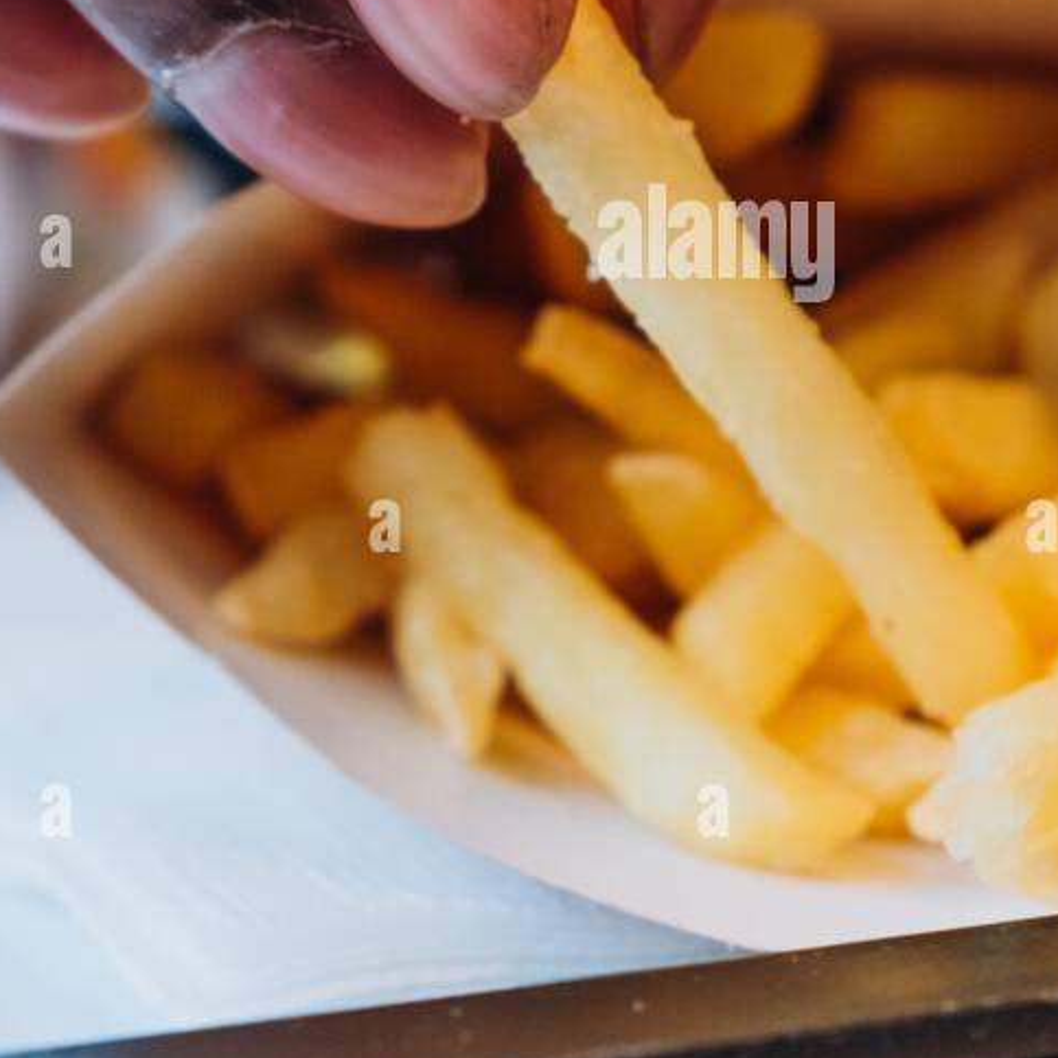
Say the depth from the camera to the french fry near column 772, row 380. about 0.220m
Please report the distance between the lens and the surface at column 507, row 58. about 0.209m
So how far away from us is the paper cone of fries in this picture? about 0.237m
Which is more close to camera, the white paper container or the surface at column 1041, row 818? the surface at column 1041, row 818
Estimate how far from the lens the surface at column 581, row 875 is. about 0.233m
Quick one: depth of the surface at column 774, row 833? about 0.226m
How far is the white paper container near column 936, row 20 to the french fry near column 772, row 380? about 0.055m
